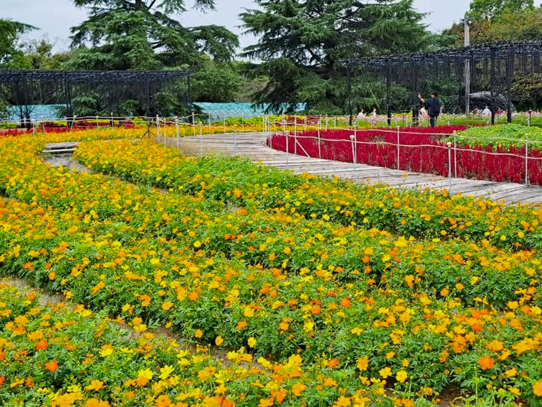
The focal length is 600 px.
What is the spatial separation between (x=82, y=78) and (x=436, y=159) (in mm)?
20830

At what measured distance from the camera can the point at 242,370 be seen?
139 inches

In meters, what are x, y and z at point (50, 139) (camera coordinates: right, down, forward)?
(-7.19, -2.07, 19.47)

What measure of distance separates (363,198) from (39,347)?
509 centimetres

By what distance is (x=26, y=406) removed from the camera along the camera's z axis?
10.7ft

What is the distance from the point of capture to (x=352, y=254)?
5.53 m

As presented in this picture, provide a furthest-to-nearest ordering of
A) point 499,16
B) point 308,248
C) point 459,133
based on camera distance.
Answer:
point 499,16 > point 459,133 > point 308,248

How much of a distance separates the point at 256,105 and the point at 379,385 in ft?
115

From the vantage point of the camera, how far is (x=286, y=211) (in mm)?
8109

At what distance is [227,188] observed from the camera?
9.23m

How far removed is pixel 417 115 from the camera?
27062 millimetres

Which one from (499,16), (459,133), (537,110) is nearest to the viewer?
(459,133)

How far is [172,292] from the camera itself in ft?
15.8

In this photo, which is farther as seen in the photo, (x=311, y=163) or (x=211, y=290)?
(x=311, y=163)

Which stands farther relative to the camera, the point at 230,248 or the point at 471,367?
the point at 230,248

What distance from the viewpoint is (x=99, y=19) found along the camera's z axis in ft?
116

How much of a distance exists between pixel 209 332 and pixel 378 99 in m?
30.3

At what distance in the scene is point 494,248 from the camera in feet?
18.8

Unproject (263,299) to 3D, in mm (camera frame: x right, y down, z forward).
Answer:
(-62, 753, 4680)

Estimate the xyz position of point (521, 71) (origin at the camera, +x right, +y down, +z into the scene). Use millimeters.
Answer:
(11486, -6023, 27391)

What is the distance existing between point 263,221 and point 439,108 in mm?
15618

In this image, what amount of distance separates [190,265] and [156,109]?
29458 mm

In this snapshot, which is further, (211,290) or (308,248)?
(308,248)
